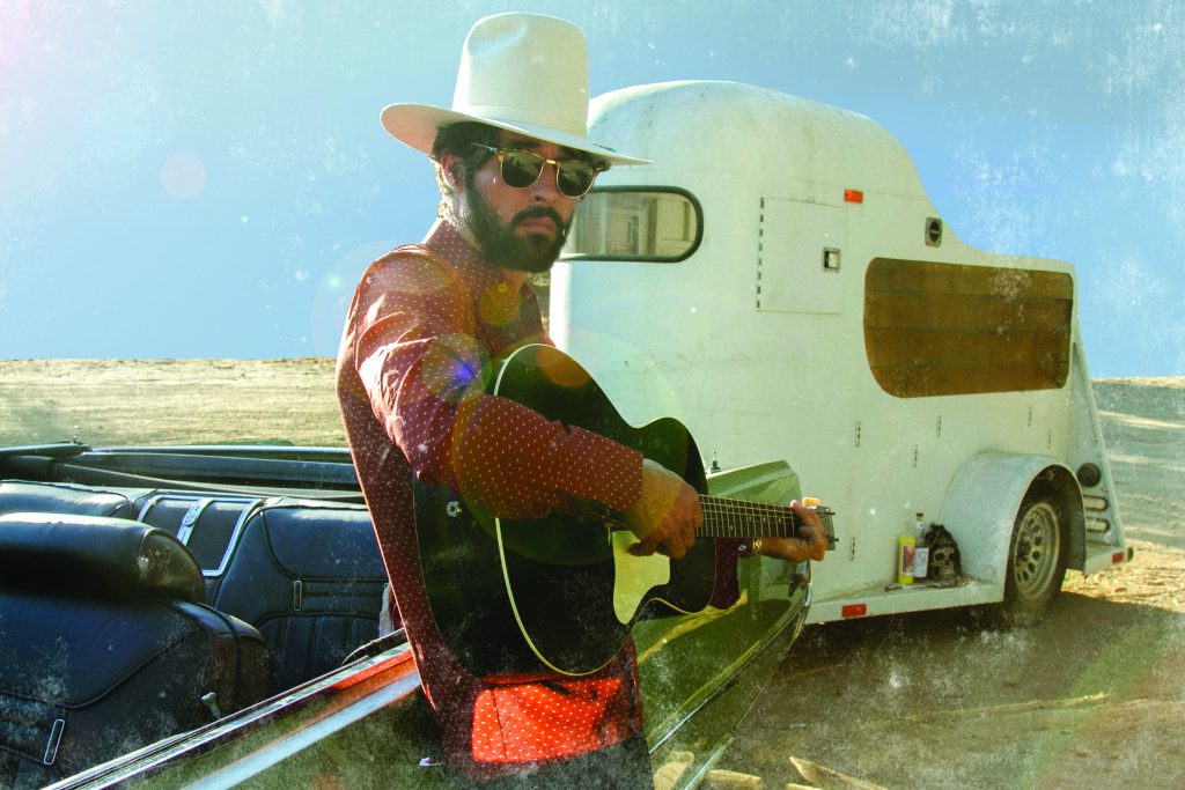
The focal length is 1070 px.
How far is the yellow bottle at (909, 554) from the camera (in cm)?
540.2
